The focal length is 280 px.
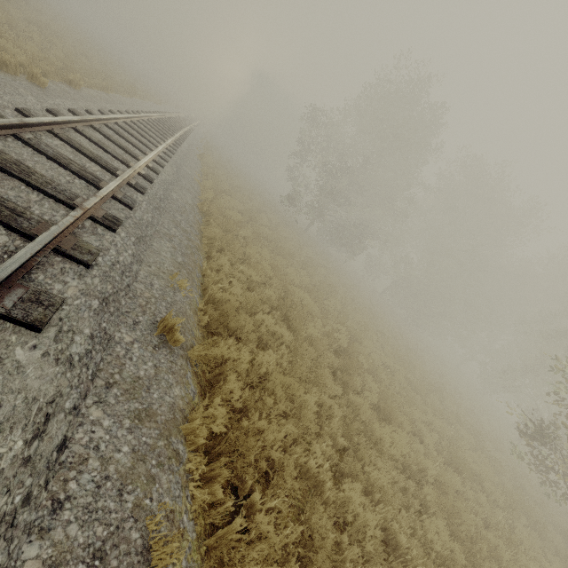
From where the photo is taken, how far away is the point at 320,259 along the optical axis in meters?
23.0

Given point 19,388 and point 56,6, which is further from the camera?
point 56,6

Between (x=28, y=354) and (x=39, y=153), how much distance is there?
4.23 meters

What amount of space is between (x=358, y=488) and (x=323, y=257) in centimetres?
2280

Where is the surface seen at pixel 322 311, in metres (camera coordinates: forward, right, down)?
(11.30, 1.54, 1.08)

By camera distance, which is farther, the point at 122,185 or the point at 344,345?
the point at 344,345

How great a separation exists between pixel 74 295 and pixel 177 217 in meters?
4.86

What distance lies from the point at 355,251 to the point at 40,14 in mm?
28300

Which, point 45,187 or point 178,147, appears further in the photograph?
point 178,147

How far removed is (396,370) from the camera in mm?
11688

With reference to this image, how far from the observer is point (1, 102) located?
5203 mm

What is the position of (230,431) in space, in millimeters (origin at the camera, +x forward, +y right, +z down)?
(3266, -617, 1699)

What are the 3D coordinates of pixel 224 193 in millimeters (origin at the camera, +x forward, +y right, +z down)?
(16203, -3367, -5190)

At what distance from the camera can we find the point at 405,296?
3375 cm

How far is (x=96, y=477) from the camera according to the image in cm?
212

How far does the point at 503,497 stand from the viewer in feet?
27.2

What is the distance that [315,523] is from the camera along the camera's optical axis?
3625 millimetres

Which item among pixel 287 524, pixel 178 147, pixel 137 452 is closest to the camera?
pixel 137 452

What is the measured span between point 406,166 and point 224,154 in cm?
2431

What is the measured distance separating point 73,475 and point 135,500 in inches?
19.4

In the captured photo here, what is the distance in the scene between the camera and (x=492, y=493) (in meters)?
8.44

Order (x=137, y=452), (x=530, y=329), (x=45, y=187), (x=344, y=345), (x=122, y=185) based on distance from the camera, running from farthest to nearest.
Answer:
(x=530, y=329)
(x=344, y=345)
(x=122, y=185)
(x=45, y=187)
(x=137, y=452)
